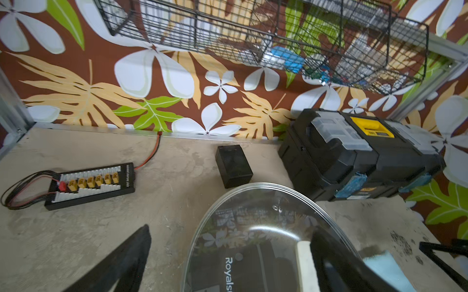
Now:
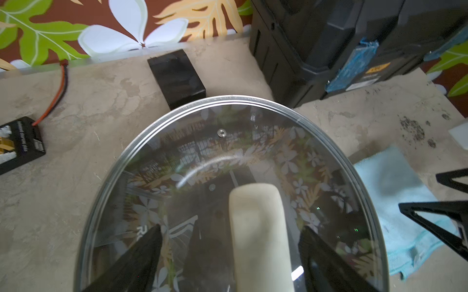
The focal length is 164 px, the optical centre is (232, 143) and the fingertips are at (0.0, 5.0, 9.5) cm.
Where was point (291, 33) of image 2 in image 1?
[314, 156]
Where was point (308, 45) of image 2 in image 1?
[325, 166]
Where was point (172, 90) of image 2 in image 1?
[232, 169]
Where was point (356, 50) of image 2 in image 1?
[354, 176]
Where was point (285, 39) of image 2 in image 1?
[309, 158]
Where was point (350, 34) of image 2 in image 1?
[350, 168]
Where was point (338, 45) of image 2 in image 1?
[343, 171]
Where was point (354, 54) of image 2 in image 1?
[353, 178]
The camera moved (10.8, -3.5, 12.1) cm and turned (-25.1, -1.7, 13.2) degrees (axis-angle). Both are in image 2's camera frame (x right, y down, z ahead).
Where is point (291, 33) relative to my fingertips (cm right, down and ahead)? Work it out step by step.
Same point in image 1: (314, 156)
Lens distortion: small
Corrected for the turn = (314, 156) rotated by (25.1, 1.7, -13.2) degrees = (320, 59)
Parallax in x = 320 - 291 = 29 px
Pixels from centre = 320 - 232 = 88 px
Depth = (focal length * move right - pixels from centre * move ahead) / parallax = (164 * 10.8 - 88 * 12.1) / 29 = (1771.2 - 1064.8) / 29 = 706.4 / 29 = 24.4 cm
Right of the camera ≈ 8.9 cm
Down from the camera ≈ -15.3 cm
From the fingertips = (right, down, depth) - fingertips = (8.9, -15.3, 24.4) - (0.0, 5.0, 9.5) = (8.9, -20.3, 14.9) cm
Is that point where the fingertips would close? no
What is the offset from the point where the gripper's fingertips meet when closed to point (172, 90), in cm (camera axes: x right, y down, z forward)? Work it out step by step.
Same point in image 1: (232, 169)
Lens distortion: small
Corrected for the turn = (232, 169) rotated by (25.1, 1.7, -13.2) degrees = (235, 95)
Parallax in x = 235 - 172 = 63 px
Pixels from centre = 235 - 232 = 3 px
Depth = (focal length * move right - pixels from centre * move ahead) / parallax = (164 * 10.8 - 3 * 12.1) / 63 = (1771.2 - 36.3) / 63 = 1734.9 / 63 = 27.5 cm
Right of the camera ≈ -10.0 cm
Down from the camera ≈ -8.3 cm
From the fingertips = (right, down, depth) - fingertips = (-10.0, -8.3, 27.5) - (0.0, 5.0, 9.5) = (-10.0, -13.3, 18.0) cm
Is that point where the fingertips would close? no
